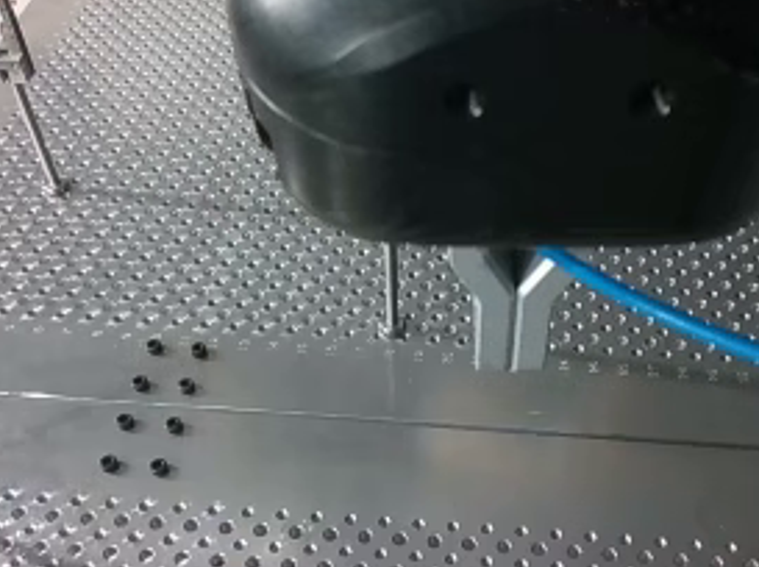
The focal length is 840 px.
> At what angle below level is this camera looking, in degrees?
roughly 46 degrees
